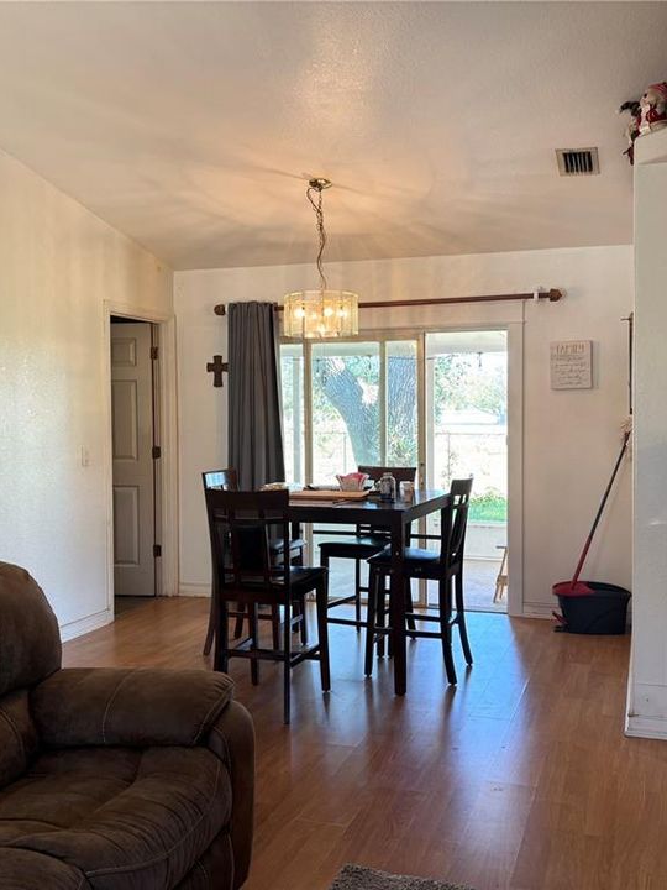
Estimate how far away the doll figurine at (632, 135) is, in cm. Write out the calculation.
Opposite edges: (632, 100), (632, 165)
Actual span ≈ 28.1 cm
Span in the image = 165 - 100 = 65 px
Focal length ≈ 800 px
Distance = focal length * actual span / span in the image = 800 * 28.1 / 65 = 345.8 cm
